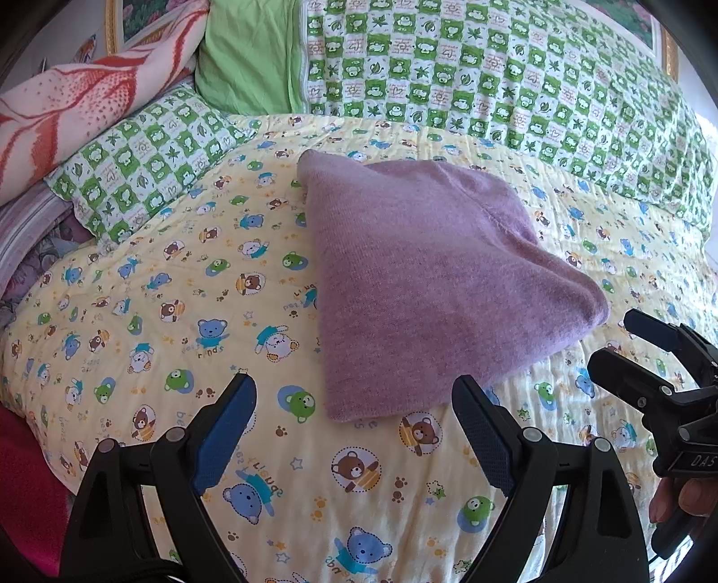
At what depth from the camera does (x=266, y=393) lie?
0.621 feet

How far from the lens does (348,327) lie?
17.8 cm

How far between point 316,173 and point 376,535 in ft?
0.995

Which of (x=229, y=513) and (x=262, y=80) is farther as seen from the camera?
(x=262, y=80)

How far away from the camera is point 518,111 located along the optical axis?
35.3 cm

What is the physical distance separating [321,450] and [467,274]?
0.511ft

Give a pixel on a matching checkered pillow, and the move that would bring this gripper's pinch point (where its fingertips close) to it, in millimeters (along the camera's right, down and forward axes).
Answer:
(148, 162), offset (-327, -260, 181)

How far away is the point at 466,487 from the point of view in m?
0.141

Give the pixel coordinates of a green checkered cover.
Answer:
(516, 85)

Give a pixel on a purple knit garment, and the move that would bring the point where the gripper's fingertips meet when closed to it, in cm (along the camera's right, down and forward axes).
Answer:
(422, 278), offset (4.7, -5.0, 5.1)

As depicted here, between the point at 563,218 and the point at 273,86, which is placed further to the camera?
the point at 273,86

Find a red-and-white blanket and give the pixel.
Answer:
(76, 103)

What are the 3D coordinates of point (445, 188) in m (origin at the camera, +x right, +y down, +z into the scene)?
(0.099, -0.122, 0.268)

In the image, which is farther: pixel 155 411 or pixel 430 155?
pixel 430 155

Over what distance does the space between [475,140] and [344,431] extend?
506 millimetres

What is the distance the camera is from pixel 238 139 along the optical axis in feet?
1.417

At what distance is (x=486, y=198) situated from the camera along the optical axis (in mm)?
262

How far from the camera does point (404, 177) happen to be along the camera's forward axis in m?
0.287

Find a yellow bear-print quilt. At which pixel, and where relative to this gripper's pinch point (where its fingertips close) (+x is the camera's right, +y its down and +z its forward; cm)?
(180,323), offset (-16.4, -1.4, 9.6)

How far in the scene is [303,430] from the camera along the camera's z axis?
17.2 centimetres

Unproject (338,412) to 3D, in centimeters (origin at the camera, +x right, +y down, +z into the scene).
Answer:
(-0.9, 6.9, 16.4)

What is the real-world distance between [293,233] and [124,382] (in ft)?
0.796
